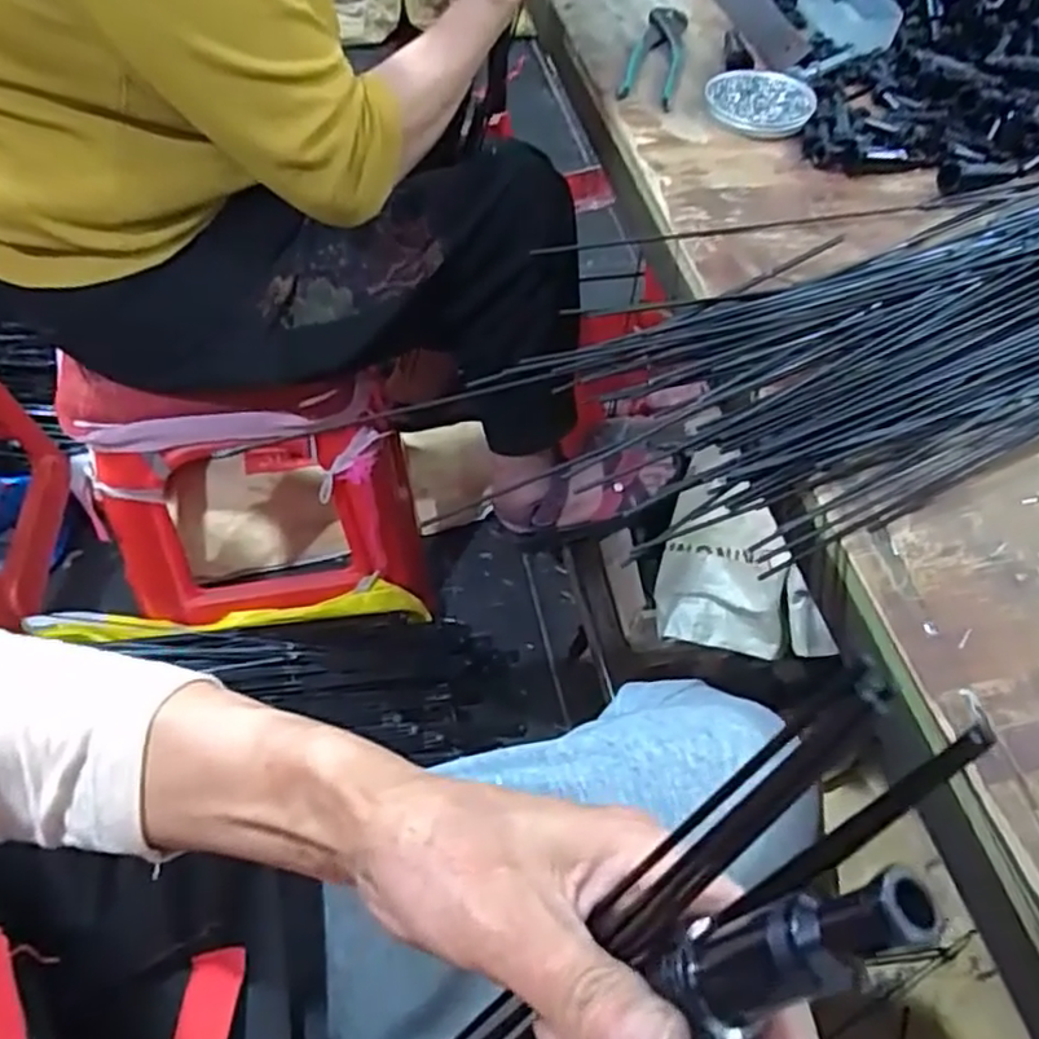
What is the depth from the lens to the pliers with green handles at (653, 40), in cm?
70.2
